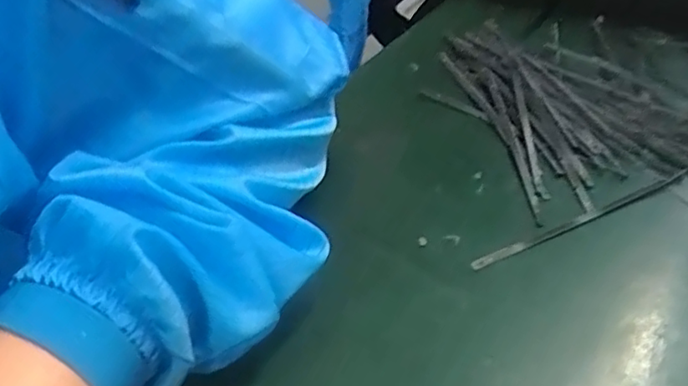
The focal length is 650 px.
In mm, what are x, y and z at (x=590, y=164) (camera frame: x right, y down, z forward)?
(129, -15, 337)

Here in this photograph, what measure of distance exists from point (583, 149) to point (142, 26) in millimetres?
234

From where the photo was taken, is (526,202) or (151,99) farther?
(526,202)

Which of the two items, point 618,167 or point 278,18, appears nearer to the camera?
point 278,18

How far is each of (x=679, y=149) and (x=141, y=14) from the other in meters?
0.27

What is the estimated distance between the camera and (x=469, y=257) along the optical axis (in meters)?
0.29

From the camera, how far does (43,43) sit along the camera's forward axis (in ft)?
0.69

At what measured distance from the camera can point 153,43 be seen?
23.1 cm

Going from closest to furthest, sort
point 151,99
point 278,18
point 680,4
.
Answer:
point 151,99 < point 278,18 < point 680,4

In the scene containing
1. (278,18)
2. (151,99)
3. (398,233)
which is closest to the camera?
(151,99)

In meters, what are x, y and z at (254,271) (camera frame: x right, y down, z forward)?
(-0.032, 0.028, 0.233)

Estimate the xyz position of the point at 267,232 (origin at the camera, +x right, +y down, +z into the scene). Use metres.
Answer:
(-0.028, 0.015, 0.241)

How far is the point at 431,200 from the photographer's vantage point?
1.096ft

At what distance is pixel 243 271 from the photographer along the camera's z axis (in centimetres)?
23.0

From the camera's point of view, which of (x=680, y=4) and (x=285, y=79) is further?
(x=680, y=4)

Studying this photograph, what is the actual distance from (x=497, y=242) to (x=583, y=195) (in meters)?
0.06

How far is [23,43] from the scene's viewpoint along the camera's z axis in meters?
0.21

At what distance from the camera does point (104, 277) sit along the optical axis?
21.2 centimetres

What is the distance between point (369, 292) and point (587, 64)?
208 mm

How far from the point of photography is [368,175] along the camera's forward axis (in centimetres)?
35.4

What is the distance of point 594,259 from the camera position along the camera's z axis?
29.2 centimetres

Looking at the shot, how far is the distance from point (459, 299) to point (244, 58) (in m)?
0.14

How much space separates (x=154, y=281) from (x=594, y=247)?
7.78 inches
